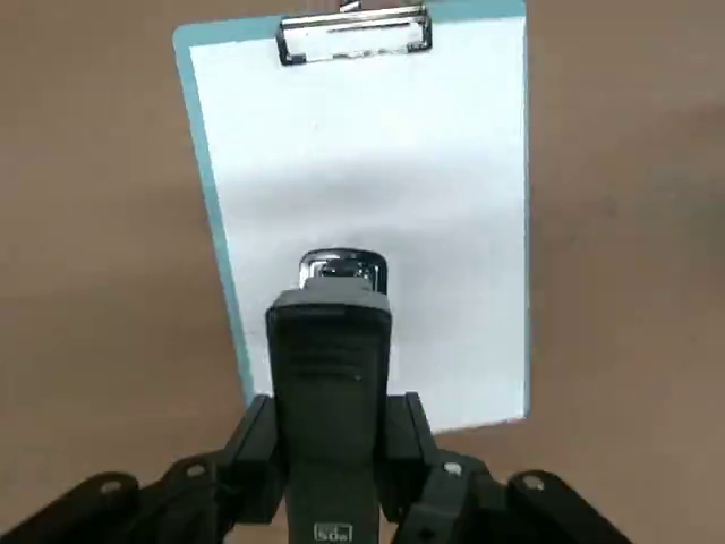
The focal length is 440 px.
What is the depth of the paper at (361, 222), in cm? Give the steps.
True span ≈ 22.1 cm
Edges: (212, 237), (528, 207)
Span in pixels = √((528 - 212)² + (237 - 207)²) = 317 px
Distance from the camera = focal length · true span / span in pixels = 440 · 22.1 / 317 = 30.7 cm
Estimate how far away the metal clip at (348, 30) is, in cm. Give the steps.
True span ≈ 9.6 cm
Edges: (276, 38), (430, 22)
Span in pixels = √((430 - 276)² + (38 - 22)²) = 155 px
Distance from the camera = focal length · true span / span in pixels = 440 · 9.6 / 155 = 27.3 cm
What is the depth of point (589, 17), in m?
0.28
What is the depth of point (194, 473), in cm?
10.1
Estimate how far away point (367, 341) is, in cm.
10.9
